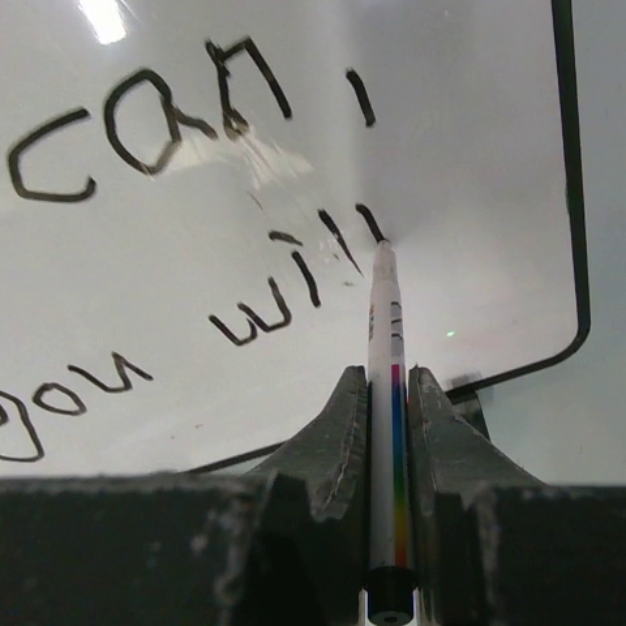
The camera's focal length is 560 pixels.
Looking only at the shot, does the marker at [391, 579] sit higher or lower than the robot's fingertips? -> In the shot, the marker at [391, 579] appears lower than the robot's fingertips.
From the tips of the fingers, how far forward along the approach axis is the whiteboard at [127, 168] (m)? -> 0.060 metres in the pointing direction.
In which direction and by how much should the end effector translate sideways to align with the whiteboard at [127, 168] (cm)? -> From here, 8.1 centimetres left.
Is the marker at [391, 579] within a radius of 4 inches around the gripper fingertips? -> Yes.
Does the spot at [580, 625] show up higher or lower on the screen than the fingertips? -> In the image, the spot at [580, 625] appears lower than the fingertips.
